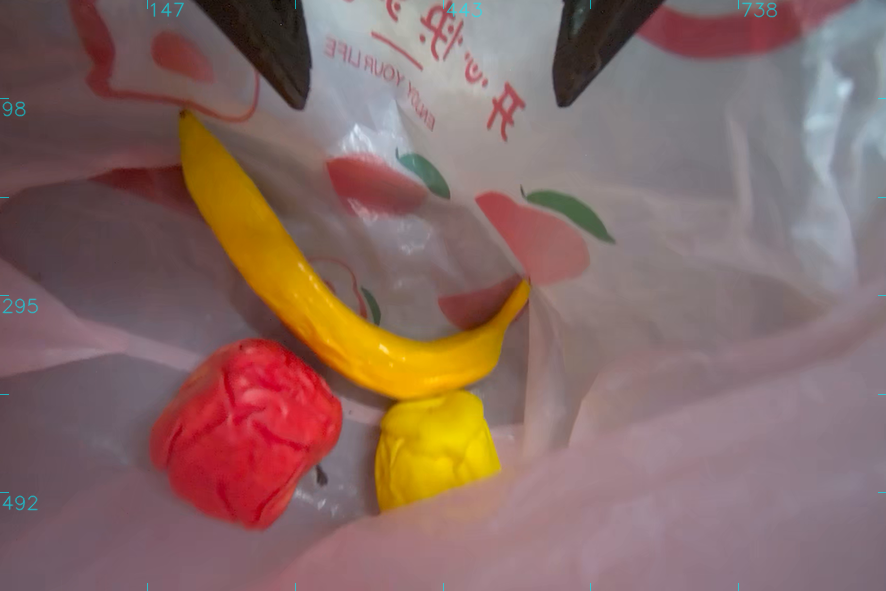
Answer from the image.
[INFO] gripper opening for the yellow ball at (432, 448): 6 cm
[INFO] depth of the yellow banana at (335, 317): 17 cm
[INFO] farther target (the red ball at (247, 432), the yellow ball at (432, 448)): The yellow ball
